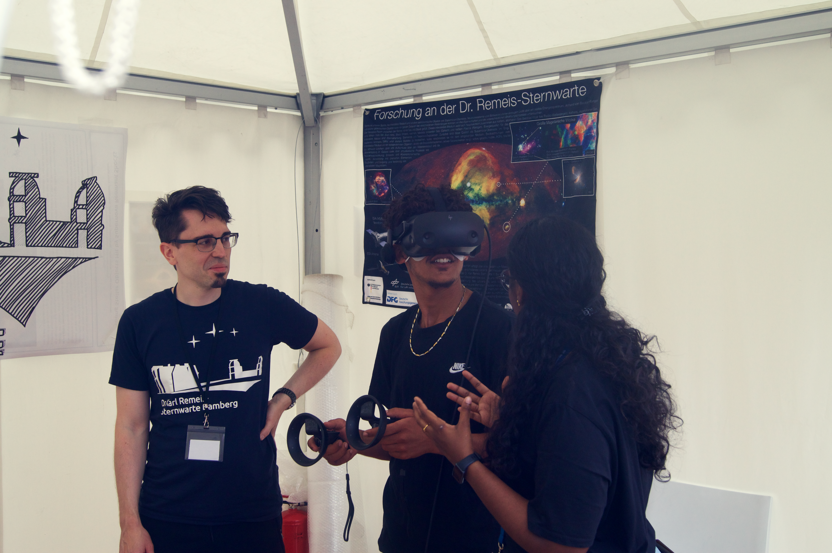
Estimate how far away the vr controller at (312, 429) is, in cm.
197.0
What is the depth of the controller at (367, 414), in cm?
198.0
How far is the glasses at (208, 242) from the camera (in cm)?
257.0
